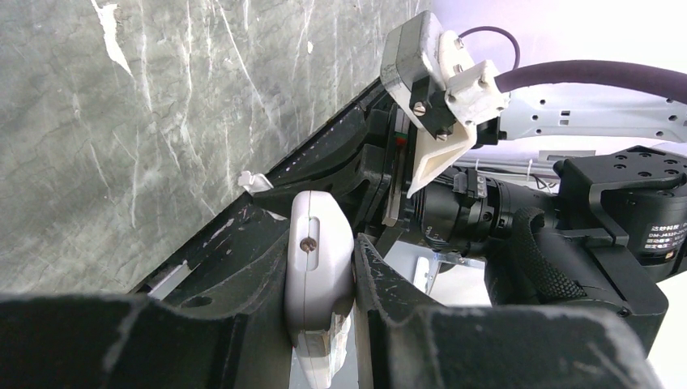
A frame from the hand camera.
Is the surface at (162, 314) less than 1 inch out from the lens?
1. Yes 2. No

2

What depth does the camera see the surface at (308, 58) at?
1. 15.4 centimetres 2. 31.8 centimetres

2

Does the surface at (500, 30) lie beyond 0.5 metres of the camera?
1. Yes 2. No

1

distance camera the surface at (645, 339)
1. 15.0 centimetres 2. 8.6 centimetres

1

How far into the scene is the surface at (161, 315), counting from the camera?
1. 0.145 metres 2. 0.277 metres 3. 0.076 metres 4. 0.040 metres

4

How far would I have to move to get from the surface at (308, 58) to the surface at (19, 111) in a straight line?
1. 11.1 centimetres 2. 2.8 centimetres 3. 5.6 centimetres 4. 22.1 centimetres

4

